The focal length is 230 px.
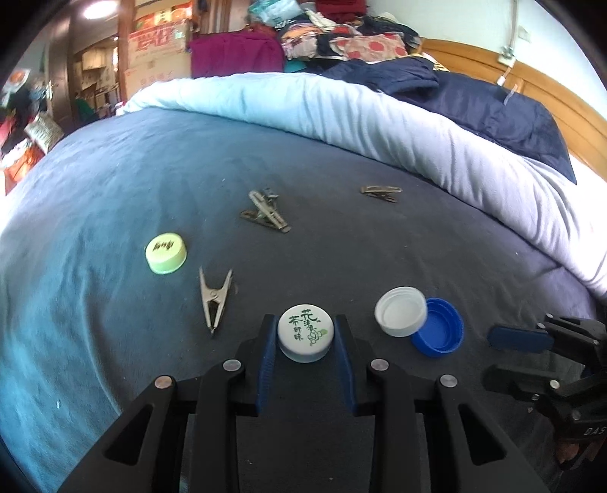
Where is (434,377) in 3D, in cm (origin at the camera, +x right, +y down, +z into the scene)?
(7.6, 6.7, 10.9)

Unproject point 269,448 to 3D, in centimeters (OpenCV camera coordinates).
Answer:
(-1.5, 8.4, 8.0)

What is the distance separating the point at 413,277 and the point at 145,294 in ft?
0.62

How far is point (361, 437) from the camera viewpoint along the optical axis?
86mm

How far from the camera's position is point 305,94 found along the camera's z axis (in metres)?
0.29

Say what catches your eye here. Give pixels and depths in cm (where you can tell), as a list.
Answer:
- navy jacket [474, 99]
- upturned white cap [401, 311]
- green cap [166, 252]: 13.7 cm
- dark blue bedspread [114, 182]: 22.3 cm
- white printed bottle cap [305, 332]: 10.4 cm
- upturned blue cap [440, 332]: 12.4 cm

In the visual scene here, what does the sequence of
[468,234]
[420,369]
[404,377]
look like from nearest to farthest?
[404,377] → [420,369] → [468,234]

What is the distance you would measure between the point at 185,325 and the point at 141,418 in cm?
7.7

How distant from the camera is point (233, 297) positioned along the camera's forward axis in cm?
13.5

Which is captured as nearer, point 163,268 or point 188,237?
point 163,268

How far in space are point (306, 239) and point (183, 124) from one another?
0.44 meters

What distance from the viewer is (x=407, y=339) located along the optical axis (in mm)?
127

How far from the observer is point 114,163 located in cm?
26.8

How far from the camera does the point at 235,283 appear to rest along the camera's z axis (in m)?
0.14

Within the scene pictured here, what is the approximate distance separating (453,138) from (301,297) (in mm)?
283

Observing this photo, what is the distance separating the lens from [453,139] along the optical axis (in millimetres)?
230

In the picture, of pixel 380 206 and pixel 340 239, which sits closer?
pixel 340 239

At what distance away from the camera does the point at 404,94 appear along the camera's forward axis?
34.9 centimetres
